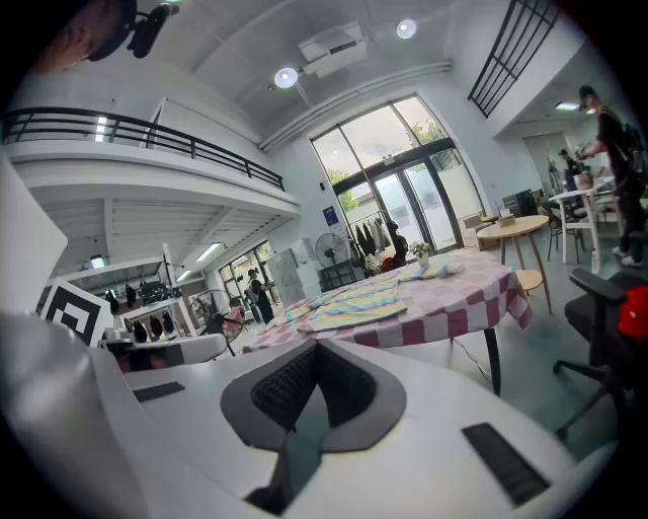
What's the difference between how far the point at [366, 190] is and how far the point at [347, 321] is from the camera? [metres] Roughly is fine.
3.1
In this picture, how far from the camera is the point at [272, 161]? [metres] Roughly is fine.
4.1
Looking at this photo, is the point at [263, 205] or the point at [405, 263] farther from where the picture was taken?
point at [405, 263]
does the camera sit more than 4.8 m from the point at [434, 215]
Nope
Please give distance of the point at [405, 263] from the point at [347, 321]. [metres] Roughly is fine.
3.2
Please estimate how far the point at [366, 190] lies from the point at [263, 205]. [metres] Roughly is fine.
2.6
